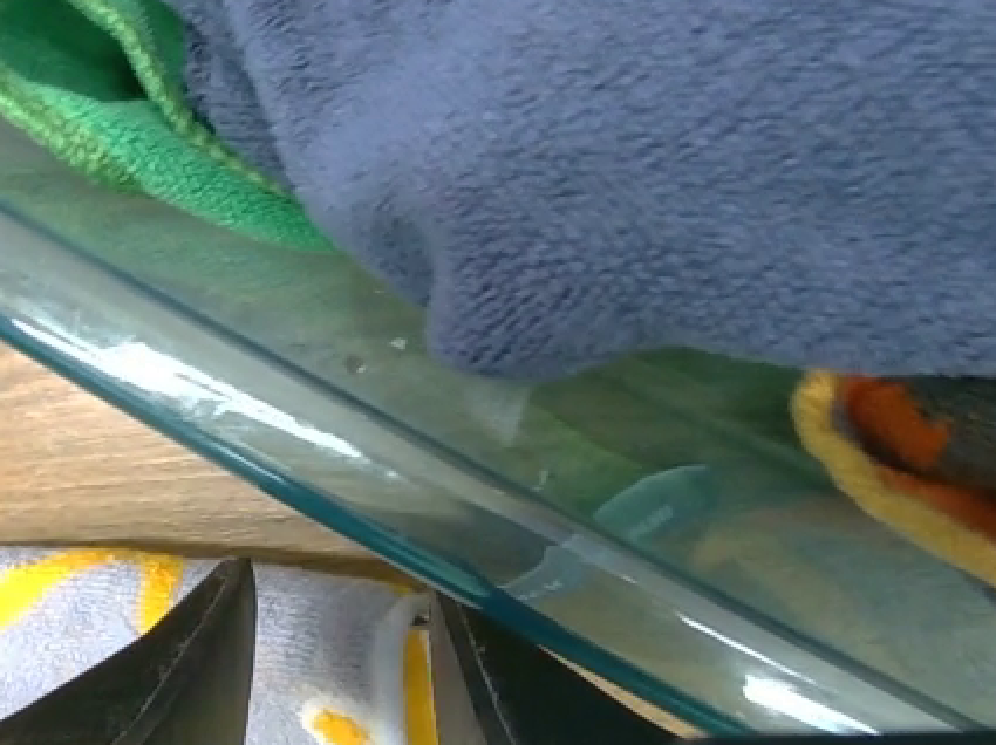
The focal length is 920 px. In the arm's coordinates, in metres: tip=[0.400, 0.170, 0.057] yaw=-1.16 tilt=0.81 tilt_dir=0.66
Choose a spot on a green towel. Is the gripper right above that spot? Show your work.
Green towel: pixel (71, 48)
Spot straight below the gripper: (390, 545)
Offset right in the picture ≈ -0.033 m
Offset up in the picture ≈ 0.081 m
Picture right, in the arm's axes = (cos(yaw), sin(yaw)) = (cos(-1.16), sin(-1.16)) = (0.399, -0.917)
Picture up, in the arm's axes = (-sin(yaw), cos(yaw)) = (0.917, 0.399)
Move = offset right * picture right + offset up * picture up = -0.033 * (0.399, -0.917) + 0.081 * (0.917, 0.399) = (0.061, 0.063) m
Goal = tip + move = (0.400, 0.170) + (0.061, 0.063) = (0.461, 0.233) m
Length of the move = sqrt(0.061^2 + 0.063^2) = 0.088 m
Lined up (within 0.02 m)? 0.088 >= 0.02, so no
